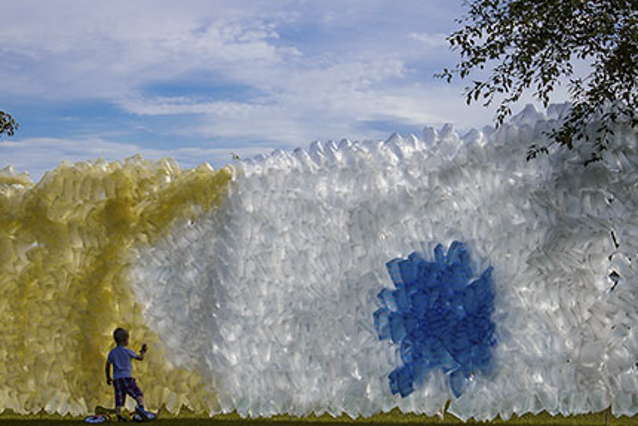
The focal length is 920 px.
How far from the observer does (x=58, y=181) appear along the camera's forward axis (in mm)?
10650

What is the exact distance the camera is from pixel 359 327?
383 inches

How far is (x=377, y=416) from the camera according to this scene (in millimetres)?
11114

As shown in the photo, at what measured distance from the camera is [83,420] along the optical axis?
10.6 m

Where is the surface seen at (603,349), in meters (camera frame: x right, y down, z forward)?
(2.68, 1.32, 9.09)

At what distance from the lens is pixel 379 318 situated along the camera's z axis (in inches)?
381

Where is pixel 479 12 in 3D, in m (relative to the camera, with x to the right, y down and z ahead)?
(1.69, -2.13, 10.37)

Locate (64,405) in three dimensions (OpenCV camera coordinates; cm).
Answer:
(-295, 224, 1030)

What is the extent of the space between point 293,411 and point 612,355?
320 centimetres

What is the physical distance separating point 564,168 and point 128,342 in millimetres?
4965

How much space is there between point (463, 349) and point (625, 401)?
154 cm

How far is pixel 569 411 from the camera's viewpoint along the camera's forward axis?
9.15m

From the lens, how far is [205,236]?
10.2m

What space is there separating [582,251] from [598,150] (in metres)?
0.97

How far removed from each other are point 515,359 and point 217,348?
310 cm

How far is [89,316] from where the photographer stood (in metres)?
10.3

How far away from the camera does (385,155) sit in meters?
10.00

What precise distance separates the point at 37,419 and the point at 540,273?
6266mm
